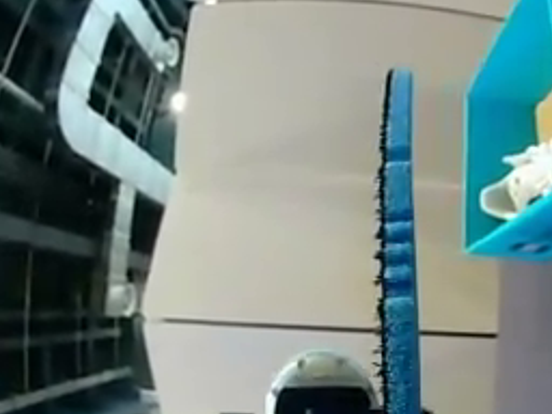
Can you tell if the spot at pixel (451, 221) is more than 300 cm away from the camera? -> no
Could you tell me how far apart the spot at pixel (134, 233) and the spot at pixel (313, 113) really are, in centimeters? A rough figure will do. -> Looks like 579 cm.
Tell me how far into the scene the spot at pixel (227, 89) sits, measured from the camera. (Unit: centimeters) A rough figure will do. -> 198 cm, roughly.
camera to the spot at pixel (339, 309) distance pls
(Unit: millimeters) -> Depth: 1661 mm.
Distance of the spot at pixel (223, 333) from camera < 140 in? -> yes
